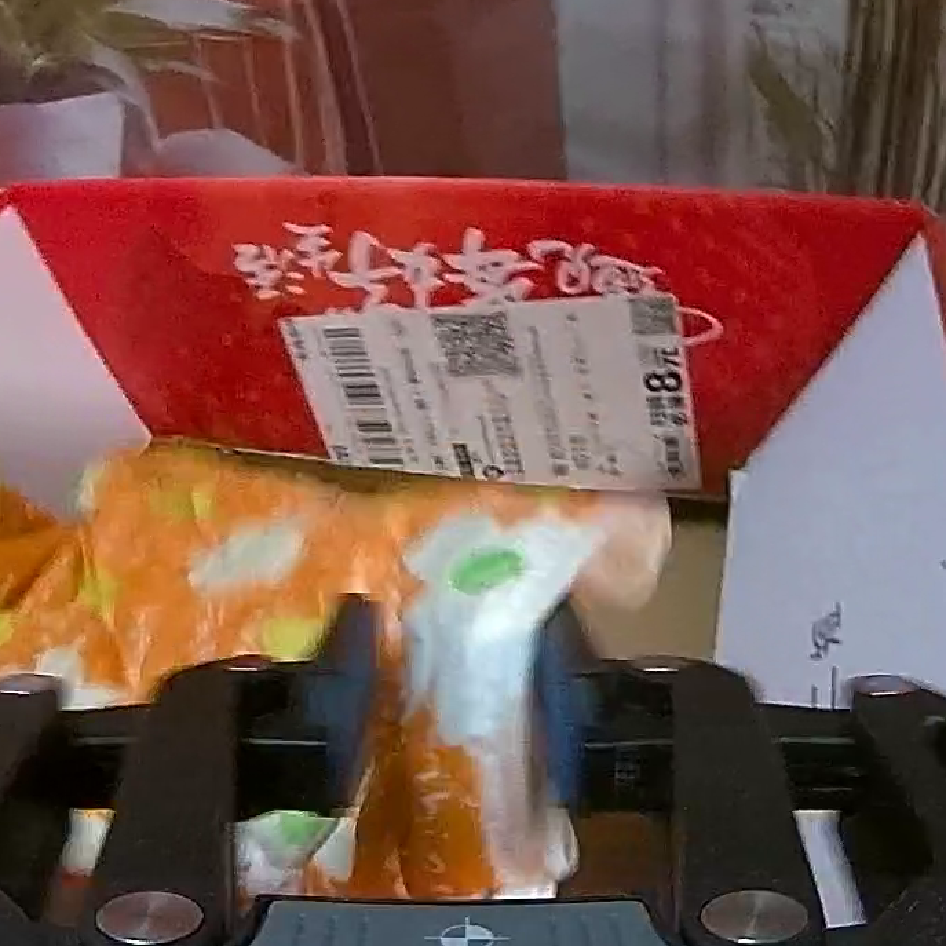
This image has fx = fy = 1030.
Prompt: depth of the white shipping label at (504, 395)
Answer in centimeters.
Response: 34

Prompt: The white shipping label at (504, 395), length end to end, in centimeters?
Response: 13

